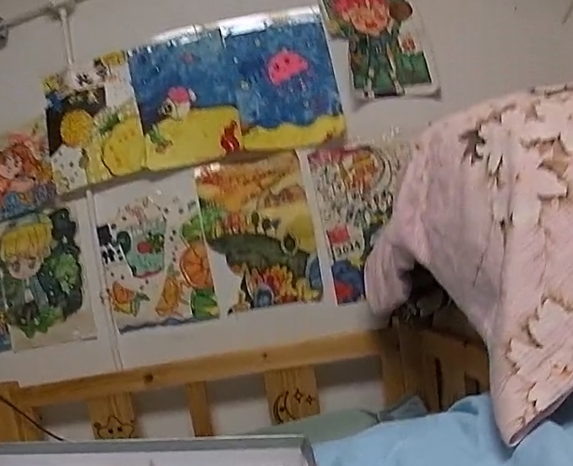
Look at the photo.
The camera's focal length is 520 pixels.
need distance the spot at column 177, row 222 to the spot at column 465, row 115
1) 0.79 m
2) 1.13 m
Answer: 1
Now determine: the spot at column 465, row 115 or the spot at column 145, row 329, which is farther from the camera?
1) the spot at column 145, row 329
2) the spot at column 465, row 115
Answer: 1
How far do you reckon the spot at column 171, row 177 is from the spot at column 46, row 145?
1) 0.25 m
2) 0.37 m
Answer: 2
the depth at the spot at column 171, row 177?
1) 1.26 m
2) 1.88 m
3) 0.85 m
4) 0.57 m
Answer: 1
